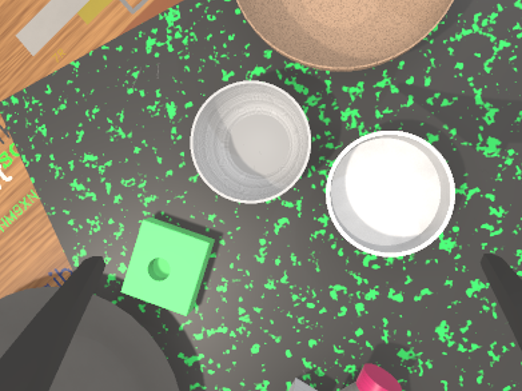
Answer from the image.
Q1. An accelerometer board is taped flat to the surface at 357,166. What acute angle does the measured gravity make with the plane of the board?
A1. 90°

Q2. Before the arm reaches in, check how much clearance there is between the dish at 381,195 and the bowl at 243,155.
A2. 0.018m

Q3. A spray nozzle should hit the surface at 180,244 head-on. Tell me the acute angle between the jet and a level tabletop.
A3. 90°

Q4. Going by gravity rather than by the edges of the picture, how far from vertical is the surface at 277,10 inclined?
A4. 57°

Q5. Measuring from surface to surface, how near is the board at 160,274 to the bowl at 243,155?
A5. 0.046m

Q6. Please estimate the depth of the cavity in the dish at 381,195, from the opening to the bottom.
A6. 0.022m

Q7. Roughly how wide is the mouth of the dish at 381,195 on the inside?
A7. 0.086m

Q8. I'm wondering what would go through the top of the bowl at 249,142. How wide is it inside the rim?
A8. 0.084m

